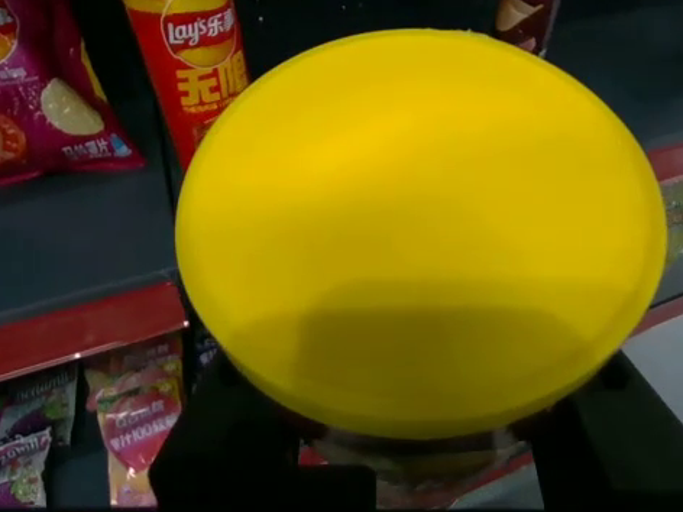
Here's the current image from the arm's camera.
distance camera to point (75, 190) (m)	0.440
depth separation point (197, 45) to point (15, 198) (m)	0.139
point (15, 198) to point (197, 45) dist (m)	0.257
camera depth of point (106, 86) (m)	0.528
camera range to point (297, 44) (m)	0.573
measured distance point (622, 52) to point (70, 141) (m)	0.652
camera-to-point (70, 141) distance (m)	0.430
